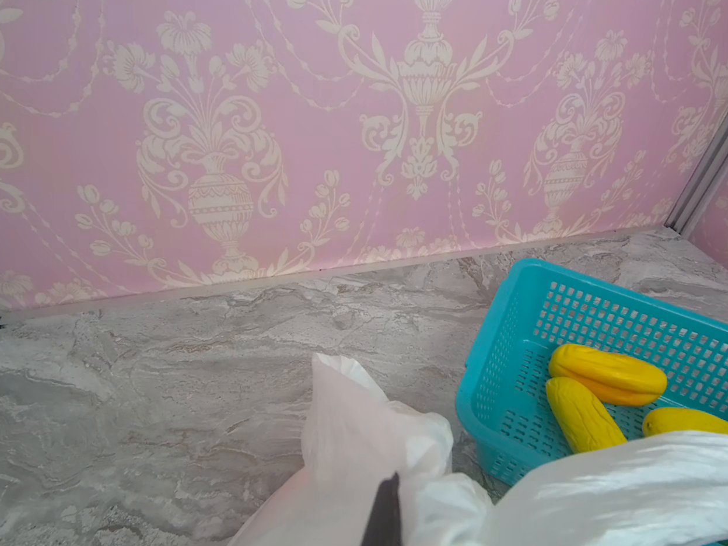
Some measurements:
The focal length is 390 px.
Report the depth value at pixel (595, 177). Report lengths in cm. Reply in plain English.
The distance from the camera to pixel (595, 177) comes out to 69.2 centimeters.

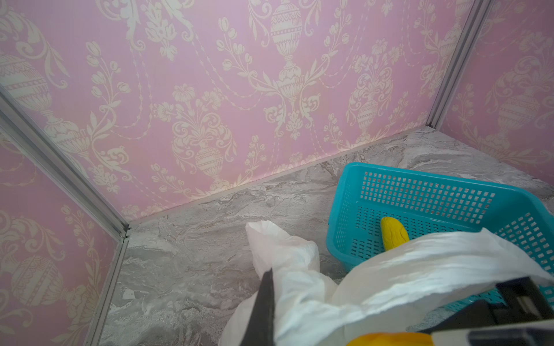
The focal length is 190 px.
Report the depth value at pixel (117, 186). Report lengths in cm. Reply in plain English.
The distance from the camera to pixel (117, 186) comes out to 55.8 centimeters.

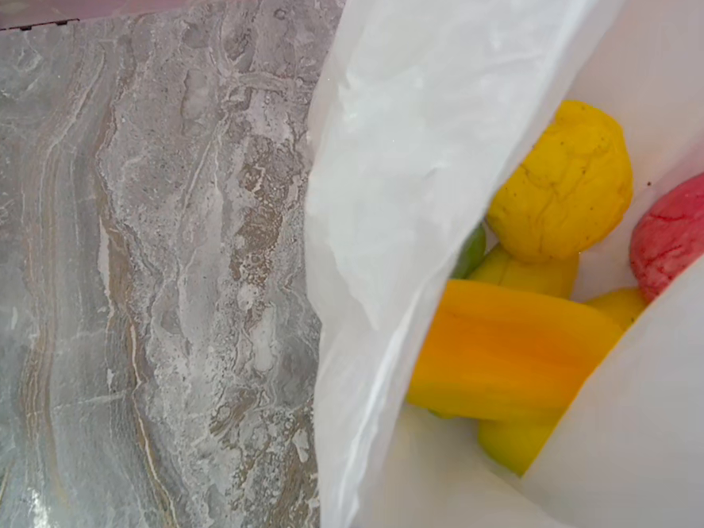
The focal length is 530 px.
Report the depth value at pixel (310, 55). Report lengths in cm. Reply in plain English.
The distance from the camera to pixel (310, 55) comes out to 45.4 centimeters.

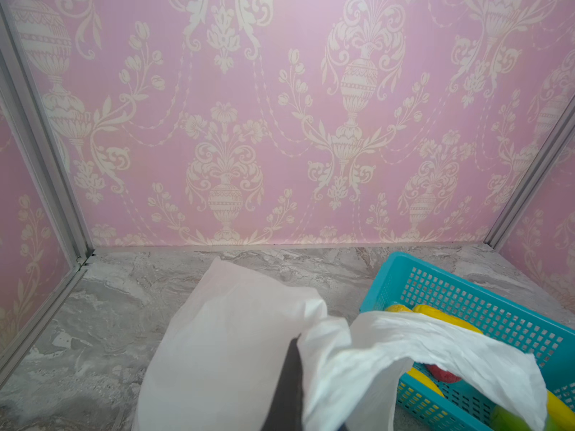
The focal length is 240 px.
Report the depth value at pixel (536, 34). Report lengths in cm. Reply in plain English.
The distance from the camera to pixel (536, 34) comes out to 50.6 centimeters.

